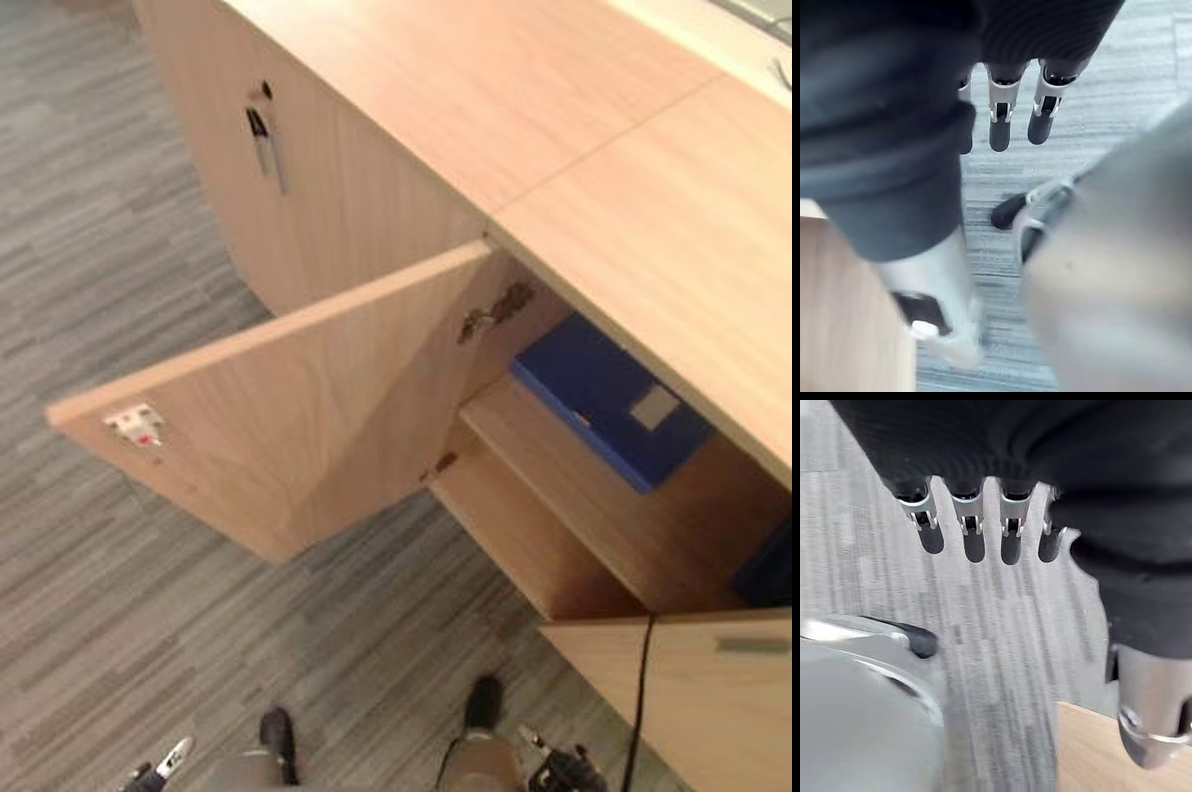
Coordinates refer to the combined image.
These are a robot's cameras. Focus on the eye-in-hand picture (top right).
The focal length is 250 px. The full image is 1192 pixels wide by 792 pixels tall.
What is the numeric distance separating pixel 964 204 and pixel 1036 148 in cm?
22.7

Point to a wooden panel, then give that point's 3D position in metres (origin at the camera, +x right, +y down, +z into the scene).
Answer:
[809,303], at (-0.455, 0.262, 0.553)

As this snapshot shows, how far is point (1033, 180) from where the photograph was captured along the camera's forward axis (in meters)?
0.619

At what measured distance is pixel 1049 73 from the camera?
0.449 ft

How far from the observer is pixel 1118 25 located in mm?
650

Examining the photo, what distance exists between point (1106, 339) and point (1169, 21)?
2.600 feet

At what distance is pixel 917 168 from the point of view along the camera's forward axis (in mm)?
48

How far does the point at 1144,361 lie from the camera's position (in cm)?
10.7

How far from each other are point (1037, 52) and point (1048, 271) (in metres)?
0.085

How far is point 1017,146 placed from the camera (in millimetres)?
638

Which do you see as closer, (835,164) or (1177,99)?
(835,164)

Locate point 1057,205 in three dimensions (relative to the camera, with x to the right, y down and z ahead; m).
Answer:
(0.035, 0.006, 0.146)

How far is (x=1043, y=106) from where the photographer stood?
0.179 m

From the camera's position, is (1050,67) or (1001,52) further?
(1050,67)

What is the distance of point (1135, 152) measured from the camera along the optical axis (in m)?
0.124

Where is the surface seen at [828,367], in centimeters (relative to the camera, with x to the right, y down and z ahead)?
(-38.5, 39.8, 52.0)

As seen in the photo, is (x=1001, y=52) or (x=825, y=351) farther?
(x=825, y=351)

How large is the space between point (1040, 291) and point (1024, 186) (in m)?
0.511
